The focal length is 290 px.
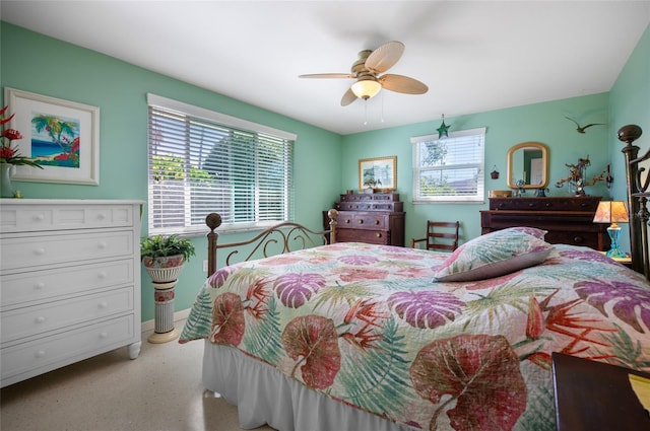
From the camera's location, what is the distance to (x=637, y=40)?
2.23 m

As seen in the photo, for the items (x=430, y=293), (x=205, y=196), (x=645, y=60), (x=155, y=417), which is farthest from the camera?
(x=205, y=196)

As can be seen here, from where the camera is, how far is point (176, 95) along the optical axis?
2.97 metres

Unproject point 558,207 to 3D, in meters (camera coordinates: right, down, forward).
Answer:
(2.64, -0.09, 3.23)

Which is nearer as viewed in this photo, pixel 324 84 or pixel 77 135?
pixel 77 135

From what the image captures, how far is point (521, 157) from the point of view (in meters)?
3.75

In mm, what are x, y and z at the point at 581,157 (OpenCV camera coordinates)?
(3075, -694, 3420)

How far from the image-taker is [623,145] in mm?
2752

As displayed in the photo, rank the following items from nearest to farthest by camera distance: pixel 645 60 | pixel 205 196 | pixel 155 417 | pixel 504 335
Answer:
1. pixel 504 335
2. pixel 155 417
3. pixel 645 60
4. pixel 205 196

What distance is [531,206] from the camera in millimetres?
3373

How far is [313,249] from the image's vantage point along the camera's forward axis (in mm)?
2396

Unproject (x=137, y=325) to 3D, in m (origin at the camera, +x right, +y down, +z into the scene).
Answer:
(-1.45, 0.85, 2.21)

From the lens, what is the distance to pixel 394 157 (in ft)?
15.5

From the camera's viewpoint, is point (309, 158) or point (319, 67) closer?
point (319, 67)

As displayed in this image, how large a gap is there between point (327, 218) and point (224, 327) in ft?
11.3

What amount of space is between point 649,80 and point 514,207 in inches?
65.3

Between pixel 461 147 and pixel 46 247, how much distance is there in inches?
182

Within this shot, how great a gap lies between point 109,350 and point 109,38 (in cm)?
238

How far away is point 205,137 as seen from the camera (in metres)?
3.27

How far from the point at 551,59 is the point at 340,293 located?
2.91m

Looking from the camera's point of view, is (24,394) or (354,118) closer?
(24,394)

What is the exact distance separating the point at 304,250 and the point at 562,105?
3660 mm

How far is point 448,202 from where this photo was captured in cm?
428
